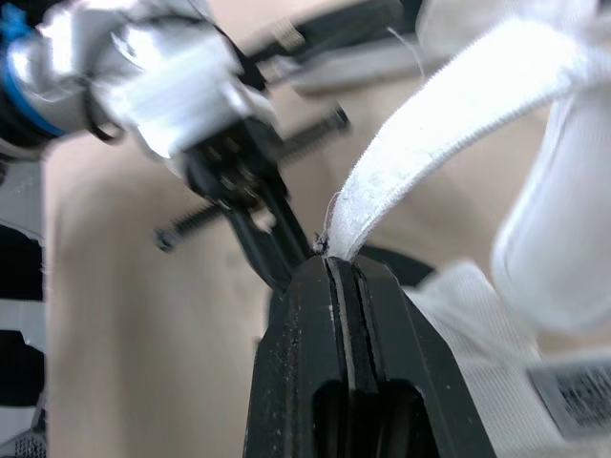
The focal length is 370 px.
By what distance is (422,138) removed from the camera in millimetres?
76

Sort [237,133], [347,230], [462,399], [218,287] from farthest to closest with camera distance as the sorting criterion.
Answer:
[218,287] > [237,133] > [347,230] > [462,399]

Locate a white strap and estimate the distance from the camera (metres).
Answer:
(450, 123), 0.073 metres

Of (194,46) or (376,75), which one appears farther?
(376,75)

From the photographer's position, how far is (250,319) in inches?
8.95

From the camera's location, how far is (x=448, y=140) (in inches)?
2.85

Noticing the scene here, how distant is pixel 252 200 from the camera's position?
6.91 inches

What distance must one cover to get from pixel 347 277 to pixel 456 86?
46 mm

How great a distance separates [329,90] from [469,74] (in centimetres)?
23.1

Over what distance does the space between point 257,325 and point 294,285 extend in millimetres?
158

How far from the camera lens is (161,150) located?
146 millimetres

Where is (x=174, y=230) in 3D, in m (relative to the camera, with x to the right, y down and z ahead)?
(-0.072, 0.000, 0.203)

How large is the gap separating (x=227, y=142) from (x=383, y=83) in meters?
0.181

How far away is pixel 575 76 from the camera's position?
0.066 m

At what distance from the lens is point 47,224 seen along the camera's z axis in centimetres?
33.1

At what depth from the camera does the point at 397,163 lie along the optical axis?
79mm

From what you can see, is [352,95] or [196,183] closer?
[196,183]

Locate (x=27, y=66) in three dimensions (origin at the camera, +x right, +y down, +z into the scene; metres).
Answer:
(-0.154, -0.091, 0.203)
